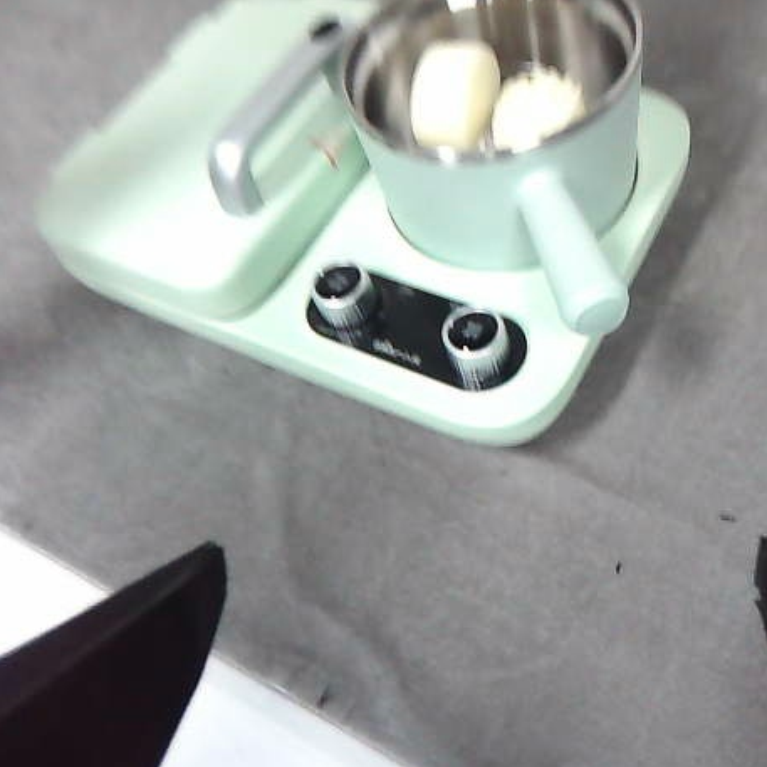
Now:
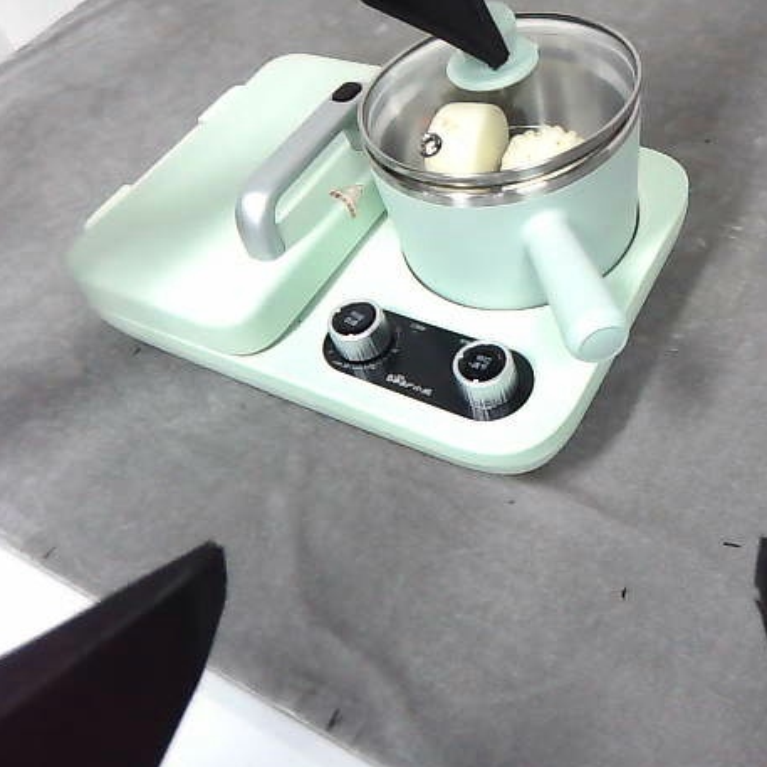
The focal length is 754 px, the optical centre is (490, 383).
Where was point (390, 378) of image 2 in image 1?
[376, 345]
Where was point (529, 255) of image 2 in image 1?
[522, 217]
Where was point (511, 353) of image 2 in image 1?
[503, 321]
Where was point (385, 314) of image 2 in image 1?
[370, 277]
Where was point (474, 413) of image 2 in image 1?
[464, 384]
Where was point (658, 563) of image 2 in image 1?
[654, 536]
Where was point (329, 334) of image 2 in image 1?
[313, 299]
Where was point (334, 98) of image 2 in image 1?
[310, 33]
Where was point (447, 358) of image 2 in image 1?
[435, 325]
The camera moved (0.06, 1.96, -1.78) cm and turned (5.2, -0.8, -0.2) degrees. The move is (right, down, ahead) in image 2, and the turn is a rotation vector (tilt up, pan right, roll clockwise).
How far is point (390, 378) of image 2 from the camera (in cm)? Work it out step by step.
Same point in image 1: (376, 345)
Lens distortion: small
With the camera's turn undone = (376, 345) rotated by (-5.2, 0.8, 0.2) degrees = (387, 413)
Parallax in y = 413 - 378 = 35 px
Pixels from centre = 413 - 383 = 30 px
Depth = (focal length * move down - pixels from centre * move ahead) / parallax = (754 * 1.96 - 30 * (-1.78)) / 35 = (1477.84 - (-53.4)) / 35 = 1531.24 / 35 = 43.7 cm
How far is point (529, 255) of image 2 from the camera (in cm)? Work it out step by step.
Same point in image 1: (522, 217)
Lens distortion: small
With the camera's turn undone = (522, 217) rotated by (-5.2, 0.8, 0.2) degrees = (532, 288)
Parallax in y = 288 - 255 = 33 px
Pixels from centre = 288 - 383 = -95 px
Depth = (focal length * move down - pixels from centre * move ahead) / parallax = (754 * 1.96 - (-95) * (-1.78)) / 33 = (1477.84 - 169.1) / 33 = 1308.74 / 33 = 39.7 cm
